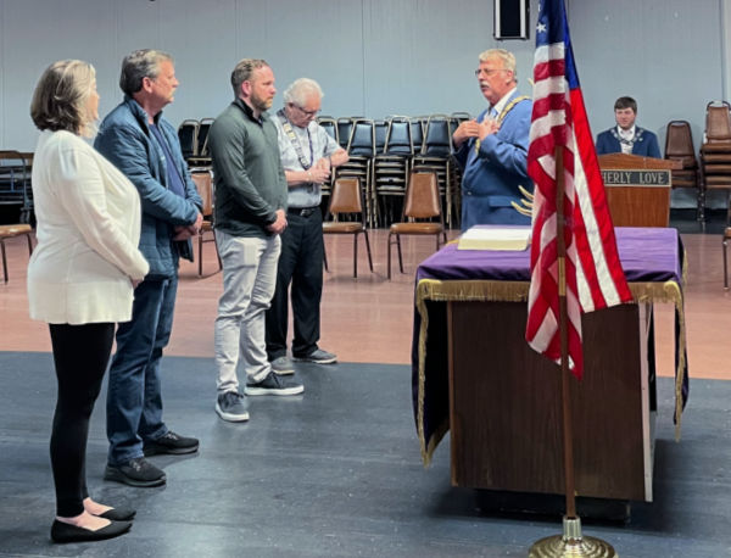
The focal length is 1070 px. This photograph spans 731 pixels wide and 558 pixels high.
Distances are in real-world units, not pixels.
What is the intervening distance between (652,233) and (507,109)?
41.0 inches

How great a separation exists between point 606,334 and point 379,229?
375 inches

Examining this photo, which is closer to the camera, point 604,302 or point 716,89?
point 604,302

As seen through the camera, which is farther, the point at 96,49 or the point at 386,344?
the point at 96,49

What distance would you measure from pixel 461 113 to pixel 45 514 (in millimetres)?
10859

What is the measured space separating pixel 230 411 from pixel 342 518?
131cm

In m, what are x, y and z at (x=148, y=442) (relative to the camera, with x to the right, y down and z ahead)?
(-0.84, 0.63, 4.14)

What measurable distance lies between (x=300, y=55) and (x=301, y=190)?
935 cm

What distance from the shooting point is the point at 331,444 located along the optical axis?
4.22 m

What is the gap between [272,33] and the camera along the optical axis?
14.6 m

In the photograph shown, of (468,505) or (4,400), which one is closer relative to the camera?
(468,505)

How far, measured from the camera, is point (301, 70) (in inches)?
573

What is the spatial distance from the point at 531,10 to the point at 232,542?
37.3 feet

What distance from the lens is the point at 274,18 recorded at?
14.6m

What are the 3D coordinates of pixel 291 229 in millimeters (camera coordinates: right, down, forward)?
(-380, -254, 5520)

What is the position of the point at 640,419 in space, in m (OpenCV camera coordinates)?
(0.84, 0.43, 3.26)

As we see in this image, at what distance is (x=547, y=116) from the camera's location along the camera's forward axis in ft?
9.78

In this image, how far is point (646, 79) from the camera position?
13328 mm

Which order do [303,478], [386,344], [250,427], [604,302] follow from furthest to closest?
[386,344]
[250,427]
[303,478]
[604,302]

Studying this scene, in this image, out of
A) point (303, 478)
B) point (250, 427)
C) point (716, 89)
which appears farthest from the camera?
point (716, 89)

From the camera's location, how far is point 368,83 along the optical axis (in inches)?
563

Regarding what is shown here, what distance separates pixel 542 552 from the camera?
3.03 metres

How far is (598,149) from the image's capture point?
9.94m
